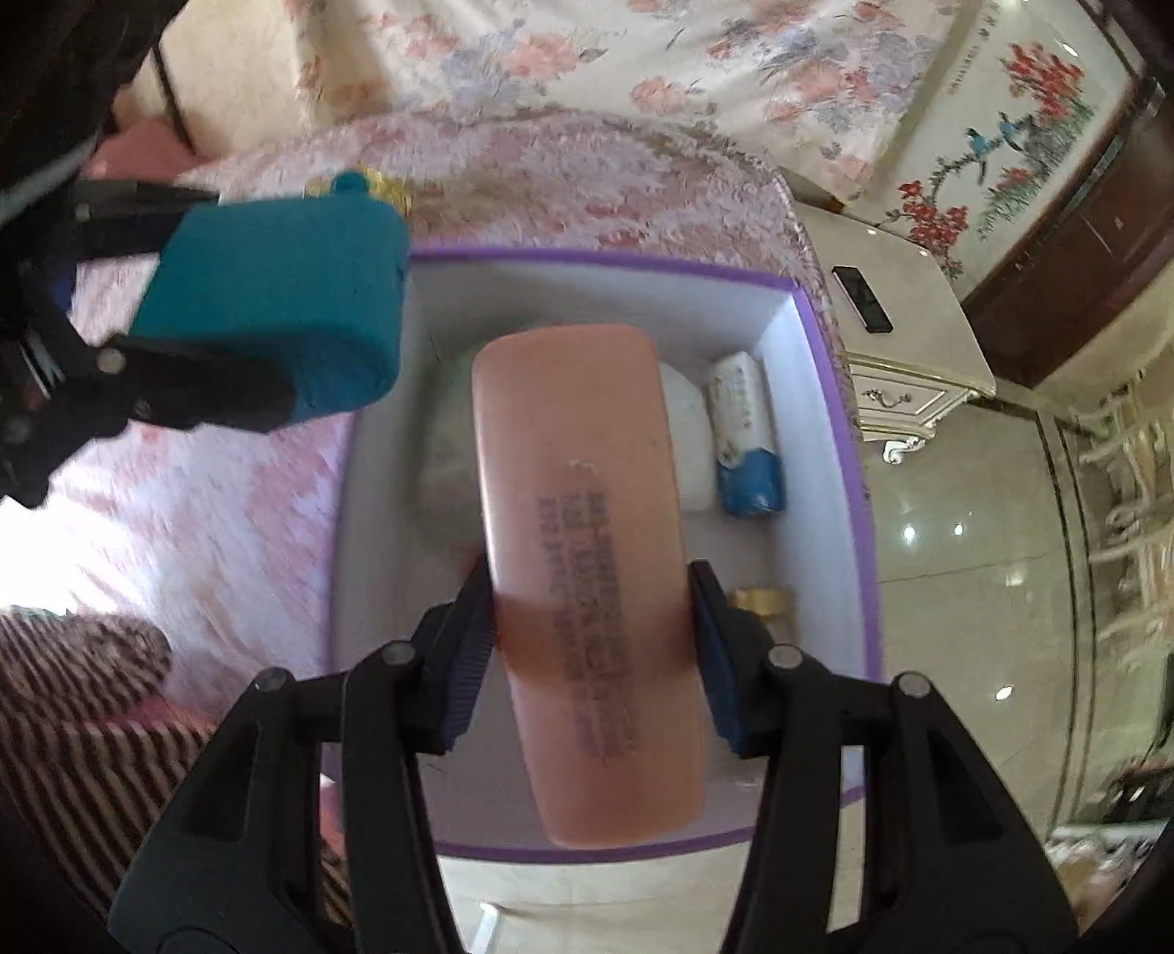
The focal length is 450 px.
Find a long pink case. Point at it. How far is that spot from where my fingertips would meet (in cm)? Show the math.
Where the fingertips would meet: at (594, 588), depth: about 12.9 cm
Long pink case: at (588, 587), depth: about 9.6 cm
Forward = object depth - fingertip depth = 9.6 - 12.9 = -3.3 cm
Right of the fingertips: about -0.2 cm
Down from the fingertips: about -1.0 cm
Straight-line distance = sqrt(forward^2 + right^2 + down^2) = sqrt((-3.3)^2 + (-0.2)^2 + (-1.0)^2) = 3.5 cm
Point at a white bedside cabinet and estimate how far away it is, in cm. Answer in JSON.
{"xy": [902, 344], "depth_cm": 71.4}
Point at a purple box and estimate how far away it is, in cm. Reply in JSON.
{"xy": [841, 410], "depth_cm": 21.2}
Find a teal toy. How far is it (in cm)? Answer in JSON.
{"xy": [278, 307], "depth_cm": 7.8}
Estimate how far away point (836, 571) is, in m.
0.209
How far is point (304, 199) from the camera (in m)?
0.089
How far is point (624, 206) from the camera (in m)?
0.418
